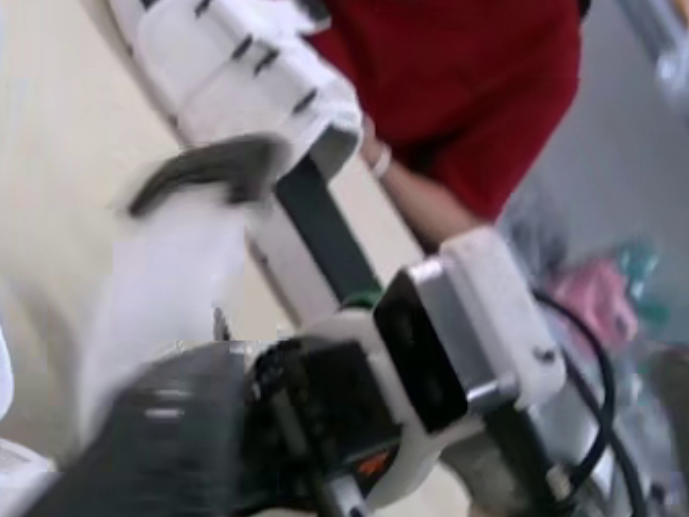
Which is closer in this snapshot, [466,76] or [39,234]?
[39,234]

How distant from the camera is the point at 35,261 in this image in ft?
0.864

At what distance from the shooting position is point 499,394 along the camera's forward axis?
0.208 meters

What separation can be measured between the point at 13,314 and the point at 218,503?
0.182m

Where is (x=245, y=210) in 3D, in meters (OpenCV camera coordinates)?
(-0.028, -0.013, 0.226)

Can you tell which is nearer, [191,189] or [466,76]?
[191,189]

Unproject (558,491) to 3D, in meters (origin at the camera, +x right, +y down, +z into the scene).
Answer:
(0.069, 0.075, 0.253)

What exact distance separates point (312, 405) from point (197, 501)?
146 mm

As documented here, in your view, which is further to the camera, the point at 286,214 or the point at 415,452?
the point at 286,214

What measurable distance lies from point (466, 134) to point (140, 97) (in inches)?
29.11

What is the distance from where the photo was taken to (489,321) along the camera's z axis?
204 mm

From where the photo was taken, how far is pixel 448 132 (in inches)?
42.97

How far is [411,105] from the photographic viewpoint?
1.070m

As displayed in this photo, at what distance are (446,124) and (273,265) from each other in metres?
0.715

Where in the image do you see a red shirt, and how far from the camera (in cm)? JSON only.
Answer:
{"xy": [478, 44], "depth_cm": 103.1}

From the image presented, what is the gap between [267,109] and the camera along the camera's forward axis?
0.403m

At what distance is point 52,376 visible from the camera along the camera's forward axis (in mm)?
241

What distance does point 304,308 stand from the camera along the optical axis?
0.409 m
